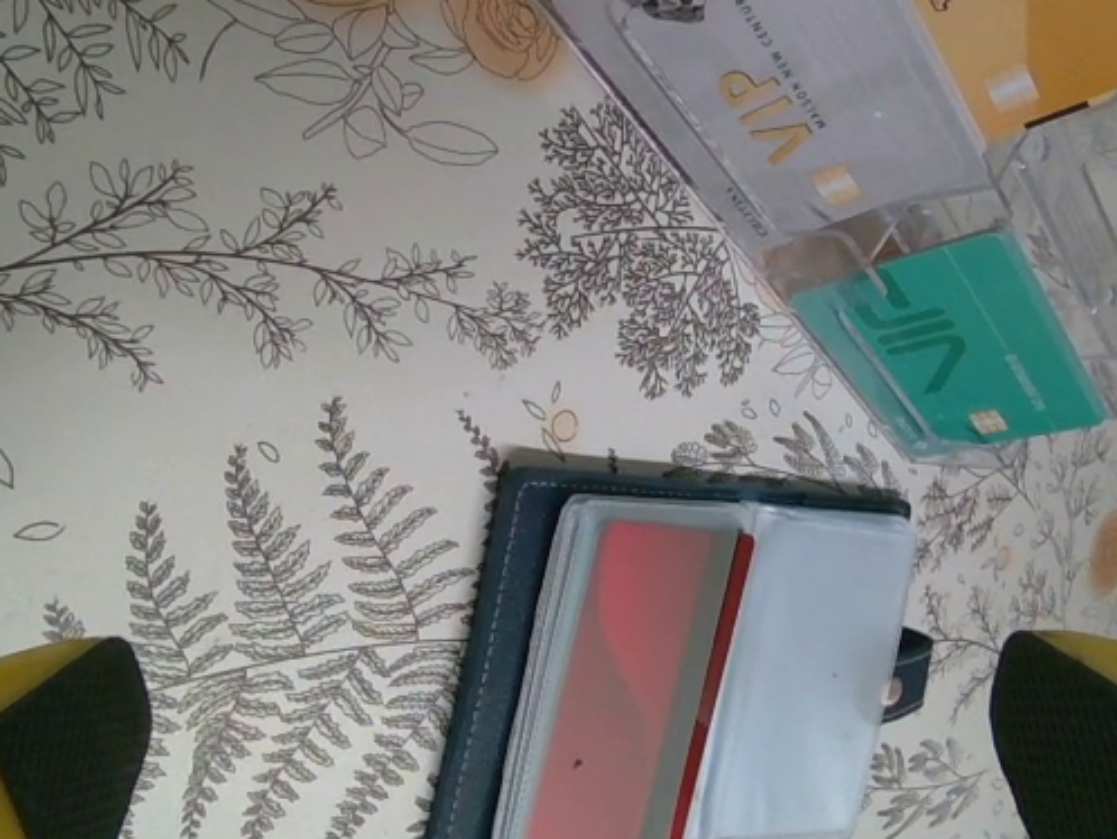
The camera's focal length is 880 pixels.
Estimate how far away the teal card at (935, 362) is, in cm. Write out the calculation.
True size ≈ 5.8 cm
Endpoints: (857, 391), (1057, 319)
Size in pixels = sqrt((1057 - 857)^2 + (391 - 319)^2) = 213 px
Depth = focal length * true size / size in pixels = 880 * 5.8 / 213 = 24.0 cm
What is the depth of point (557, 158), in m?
0.191
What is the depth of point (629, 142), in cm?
20.3
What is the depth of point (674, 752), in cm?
22.0
